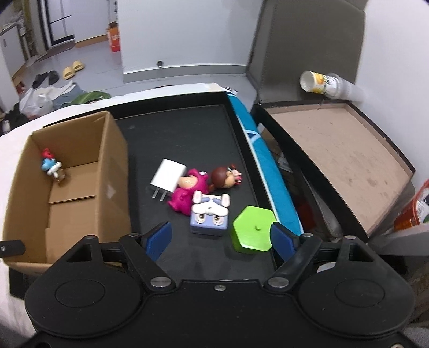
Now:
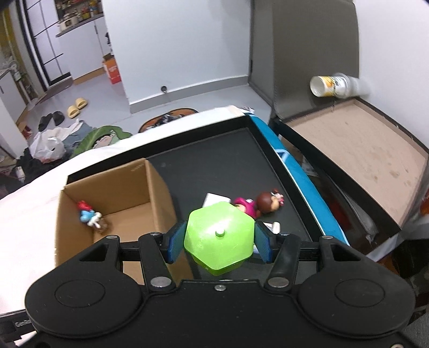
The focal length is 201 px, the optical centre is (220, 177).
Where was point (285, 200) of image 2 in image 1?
[243, 180]
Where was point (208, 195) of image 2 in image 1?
[165, 160]
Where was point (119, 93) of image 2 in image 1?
[117, 62]
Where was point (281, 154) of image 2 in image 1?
[250, 135]
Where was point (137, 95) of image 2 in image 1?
[132, 66]
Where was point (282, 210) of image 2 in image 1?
[239, 189]
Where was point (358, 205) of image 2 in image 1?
[325, 203]
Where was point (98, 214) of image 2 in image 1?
[58, 164]
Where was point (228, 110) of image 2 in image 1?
[209, 86]
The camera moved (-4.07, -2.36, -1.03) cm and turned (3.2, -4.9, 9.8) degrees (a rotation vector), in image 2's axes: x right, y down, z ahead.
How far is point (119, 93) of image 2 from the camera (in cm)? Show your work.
Match in image 1: (117, 62)
Lens distortion: too large to triangulate
Estimated depth ≈ 149.6 cm
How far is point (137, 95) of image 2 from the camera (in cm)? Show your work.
Match in image 1: (132, 66)
Lens distortion: too large to triangulate
Estimated depth ≈ 124.6 cm
